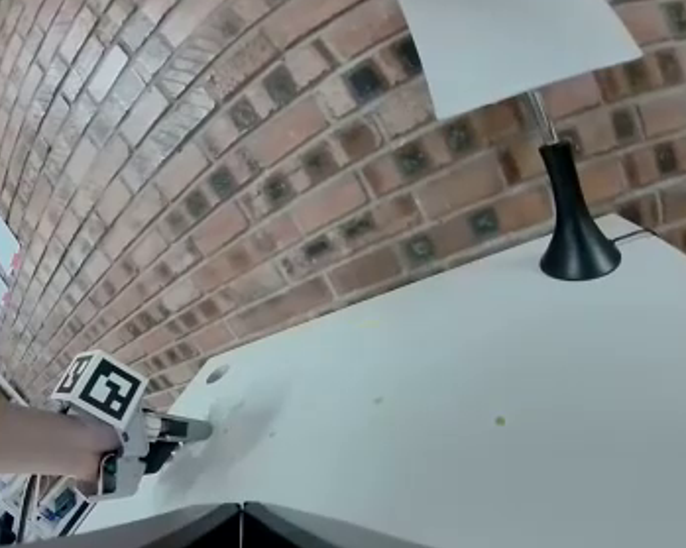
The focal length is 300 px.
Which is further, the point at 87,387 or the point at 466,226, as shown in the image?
the point at 466,226

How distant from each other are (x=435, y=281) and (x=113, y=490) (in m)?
0.51

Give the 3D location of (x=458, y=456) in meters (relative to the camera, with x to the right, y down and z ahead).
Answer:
(0.094, 0.125, 0.197)

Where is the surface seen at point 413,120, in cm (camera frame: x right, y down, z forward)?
(10.2, -20.8, 42.3)

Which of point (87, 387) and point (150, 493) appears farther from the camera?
point (150, 493)

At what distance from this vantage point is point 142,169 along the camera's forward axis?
485 millimetres

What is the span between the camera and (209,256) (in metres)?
0.54

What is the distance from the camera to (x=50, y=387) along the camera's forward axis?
91.4 centimetres

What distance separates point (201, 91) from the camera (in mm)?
428

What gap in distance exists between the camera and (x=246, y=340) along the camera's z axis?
60.5 centimetres

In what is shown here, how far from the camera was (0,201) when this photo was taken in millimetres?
535

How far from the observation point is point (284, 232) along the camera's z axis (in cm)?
50.6

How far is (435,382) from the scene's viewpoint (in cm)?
28.1

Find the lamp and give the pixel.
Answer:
(504,0)

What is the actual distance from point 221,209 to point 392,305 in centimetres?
32.6

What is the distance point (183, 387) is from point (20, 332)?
36.84 inches

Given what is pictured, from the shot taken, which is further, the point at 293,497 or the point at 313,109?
the point at 313,109

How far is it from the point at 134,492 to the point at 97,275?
614 mm
